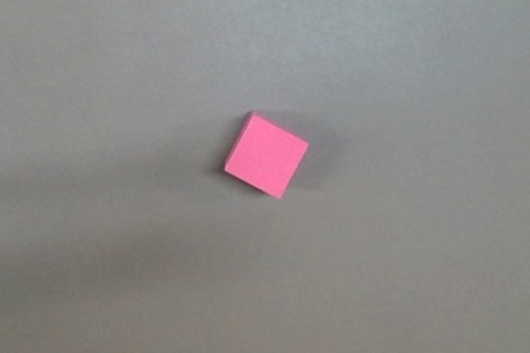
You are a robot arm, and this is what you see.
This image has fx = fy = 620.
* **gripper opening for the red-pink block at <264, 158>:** 6.2 centimeters
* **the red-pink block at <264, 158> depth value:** 58.2 centimeters
